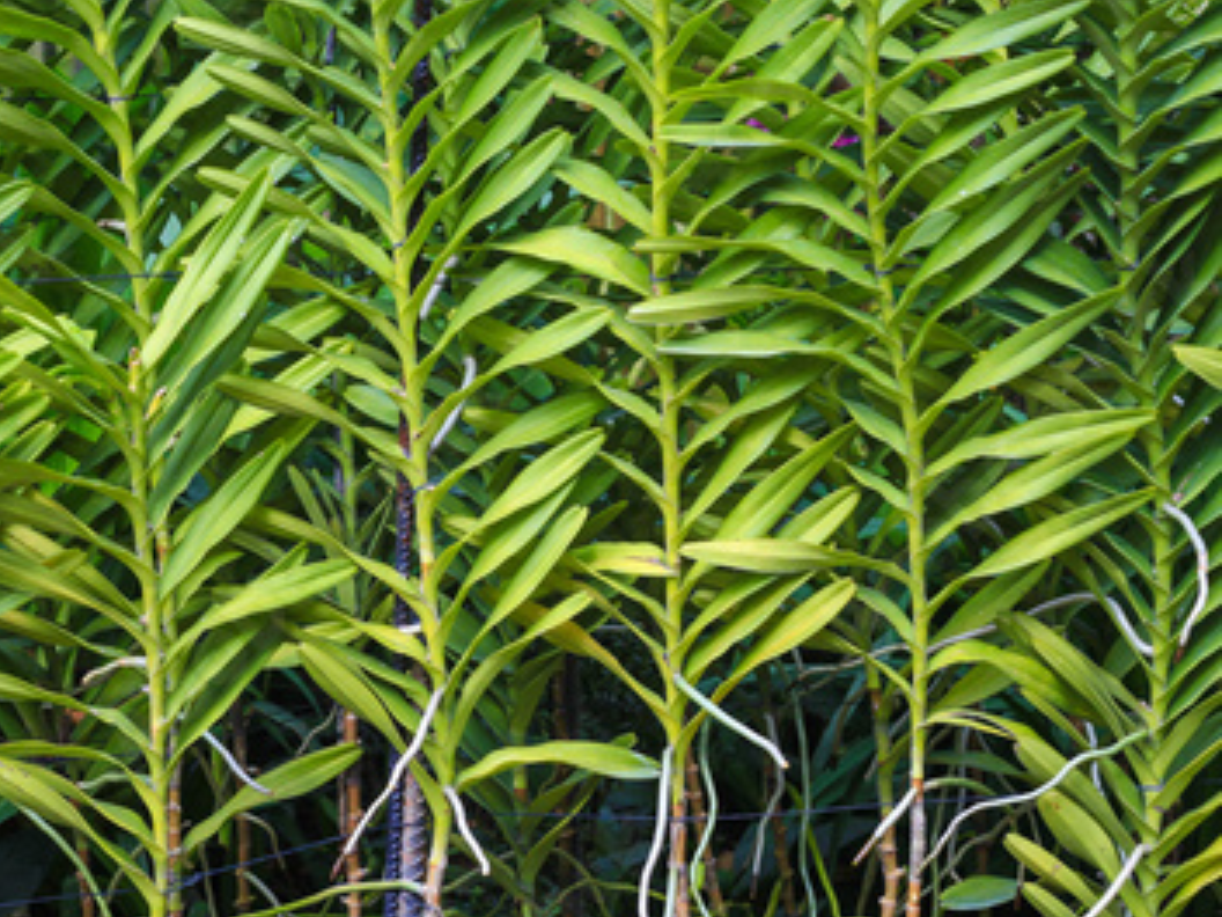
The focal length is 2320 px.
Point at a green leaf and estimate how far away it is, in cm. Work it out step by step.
Location: (564, 755)
Endpoints: (459, 772), (654, 762)
Size in the image = sqrt((654 - 459)^2 + (772 - 762)^2) = 195 px
True size ≈ 13.1 cm
Distance = focal length * true size / size in the image = 2320 * 13.1 / 195 = 155.9 cm
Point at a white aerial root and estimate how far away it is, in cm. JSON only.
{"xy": [650, 866], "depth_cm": 152.4}
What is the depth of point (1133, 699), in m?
1.587
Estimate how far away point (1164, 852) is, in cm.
159.7
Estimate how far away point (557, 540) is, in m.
1.535
